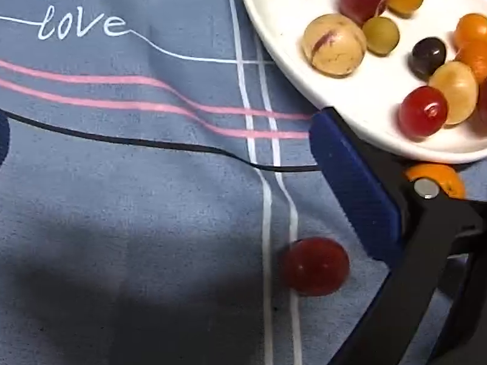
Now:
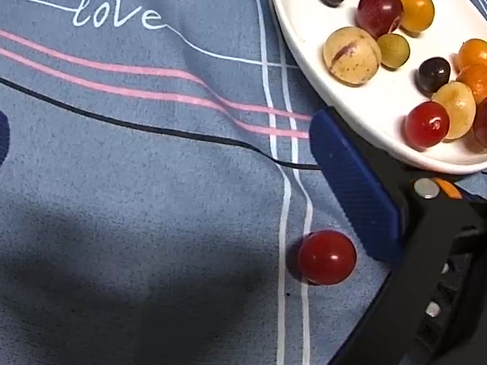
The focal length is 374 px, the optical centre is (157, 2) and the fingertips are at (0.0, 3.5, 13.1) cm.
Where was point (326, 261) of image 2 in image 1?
[315, 270]
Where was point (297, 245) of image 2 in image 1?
[282, 254]
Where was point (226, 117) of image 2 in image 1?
[195, 123]
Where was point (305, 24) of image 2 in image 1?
[281, 16]
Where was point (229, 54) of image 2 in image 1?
[201, 55]
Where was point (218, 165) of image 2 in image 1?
[190, 173]
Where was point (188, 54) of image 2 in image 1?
[154, 59]
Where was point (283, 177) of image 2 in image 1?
[262, 183]
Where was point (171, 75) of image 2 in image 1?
[135, 82]
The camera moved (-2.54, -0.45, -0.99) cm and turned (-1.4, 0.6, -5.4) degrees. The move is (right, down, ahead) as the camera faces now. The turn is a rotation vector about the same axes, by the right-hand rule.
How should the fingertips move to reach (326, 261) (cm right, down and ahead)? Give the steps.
In image 1: (315, 270)
Lens distortion: too large to triangulate
Depth by eye ≈ 12.9 cm
Right of the camera ≈ 7.8 cm
Down from the camera ≈ 12.1 cm
Offset = (right, down, depth) − fingertips = (7.8, 12.1, 12.9) − (0.0, 3.5, 13.1) = (7.8, 8.6, -0.2) cm
Is that point where the fingertips would close? no
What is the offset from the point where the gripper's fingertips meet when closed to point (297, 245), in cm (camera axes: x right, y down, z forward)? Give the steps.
In image 1: (282, 254)
Lens distortion: too large to triangulate
Depth by eye ≈ 15.1 cm
Right of the camera ≈ 7.1 cm
Down from the camera ≈ 12.4 cm
Offset = (right, down, depth) − fingertips = (7.1, 12.4, 15.1) − (0.0, 3.5, 13.1) = (7.1, 8.9, 2.0) cm
Is that point where the fingertips would close? no
